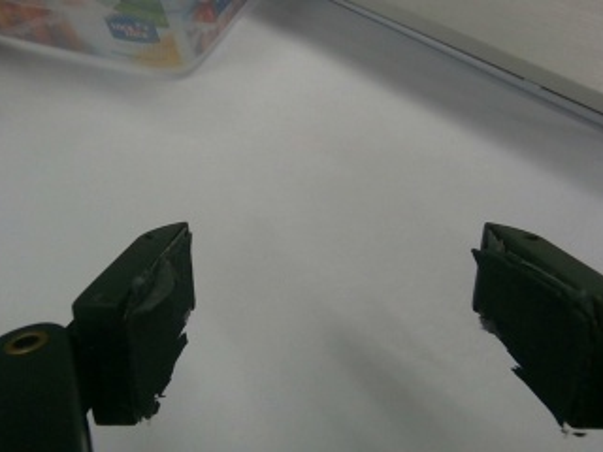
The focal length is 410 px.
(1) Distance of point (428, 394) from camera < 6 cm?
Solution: no
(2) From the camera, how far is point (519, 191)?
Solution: 18.7 cm
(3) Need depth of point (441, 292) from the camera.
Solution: 16.5 cm
